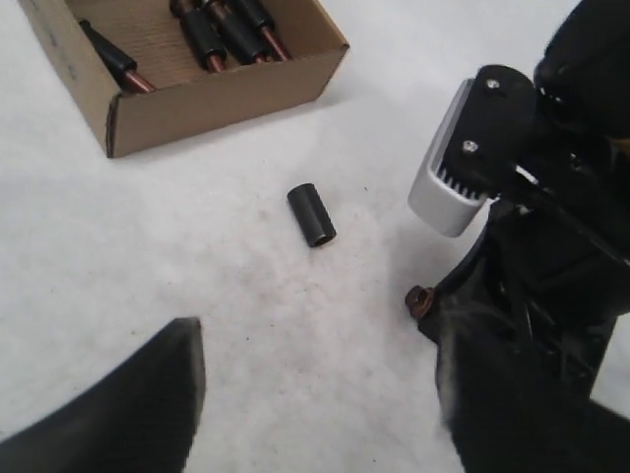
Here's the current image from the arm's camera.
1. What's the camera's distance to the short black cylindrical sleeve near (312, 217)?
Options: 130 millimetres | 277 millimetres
277 millimetres
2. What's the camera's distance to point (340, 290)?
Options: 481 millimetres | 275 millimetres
275 millimetres
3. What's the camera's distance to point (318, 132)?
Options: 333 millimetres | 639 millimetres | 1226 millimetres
333 millimetres
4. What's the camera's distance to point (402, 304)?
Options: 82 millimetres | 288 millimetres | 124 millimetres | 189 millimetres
288 millimetres
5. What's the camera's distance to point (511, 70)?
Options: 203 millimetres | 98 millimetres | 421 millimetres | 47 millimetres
203 millimetres
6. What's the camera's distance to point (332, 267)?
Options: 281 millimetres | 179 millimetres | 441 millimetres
281 millimetres
